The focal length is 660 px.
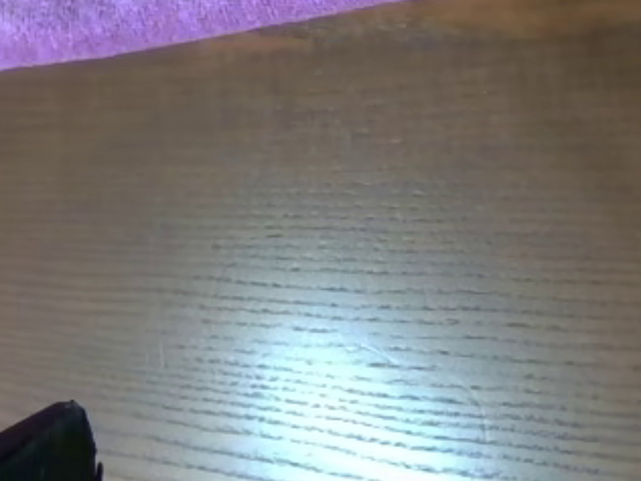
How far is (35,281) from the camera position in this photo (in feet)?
0.912

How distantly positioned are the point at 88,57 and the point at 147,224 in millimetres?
65

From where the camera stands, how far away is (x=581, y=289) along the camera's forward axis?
20.2cm

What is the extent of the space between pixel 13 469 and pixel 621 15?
0.186 metres

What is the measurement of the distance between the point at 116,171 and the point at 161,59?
46mm

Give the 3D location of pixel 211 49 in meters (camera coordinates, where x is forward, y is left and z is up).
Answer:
(0.233, 0.037, 0.067)

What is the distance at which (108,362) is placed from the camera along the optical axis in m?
0.272

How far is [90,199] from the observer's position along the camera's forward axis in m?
0.262

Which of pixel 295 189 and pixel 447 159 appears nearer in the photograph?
pixel 447 159

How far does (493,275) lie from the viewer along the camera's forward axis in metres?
0.211

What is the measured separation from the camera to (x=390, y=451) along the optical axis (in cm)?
23.5

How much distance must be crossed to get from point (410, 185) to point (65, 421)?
0.469 feet

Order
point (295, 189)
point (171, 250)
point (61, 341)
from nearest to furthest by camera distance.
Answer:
point (295, 189) < point (171, 250) < point (61, 341)

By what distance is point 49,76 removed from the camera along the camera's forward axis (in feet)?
0.850

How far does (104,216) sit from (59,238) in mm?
23

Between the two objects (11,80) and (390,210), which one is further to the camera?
(11,80)

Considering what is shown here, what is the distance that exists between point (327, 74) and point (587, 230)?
9.9 centimetres

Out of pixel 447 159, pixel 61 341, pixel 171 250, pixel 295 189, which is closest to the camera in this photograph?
pixel 447 159

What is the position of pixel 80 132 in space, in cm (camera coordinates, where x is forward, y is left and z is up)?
(25.9, 9.0, 4.1)

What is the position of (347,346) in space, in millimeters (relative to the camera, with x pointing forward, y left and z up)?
(234, -10, -37)

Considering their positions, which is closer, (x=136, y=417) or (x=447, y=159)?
(x=447, y=159)

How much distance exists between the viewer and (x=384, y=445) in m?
0.236

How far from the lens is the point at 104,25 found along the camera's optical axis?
9.02 inches
